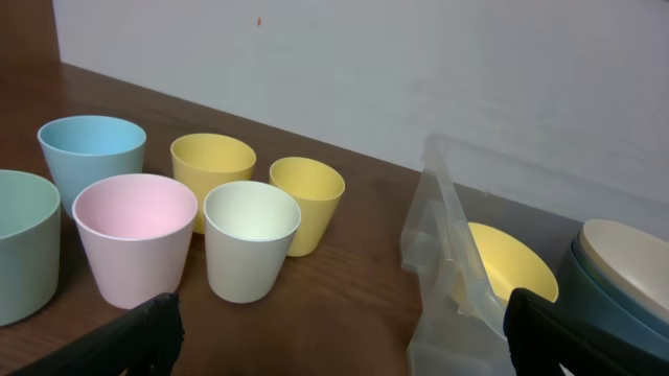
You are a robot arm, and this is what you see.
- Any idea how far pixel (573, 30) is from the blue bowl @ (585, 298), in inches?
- 15.3 in
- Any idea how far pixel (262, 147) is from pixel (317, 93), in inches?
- 5.5 in
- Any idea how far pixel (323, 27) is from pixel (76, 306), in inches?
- 19.1 in
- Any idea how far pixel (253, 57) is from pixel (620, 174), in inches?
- 26.2 in
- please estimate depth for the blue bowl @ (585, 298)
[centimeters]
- 32.5 cm
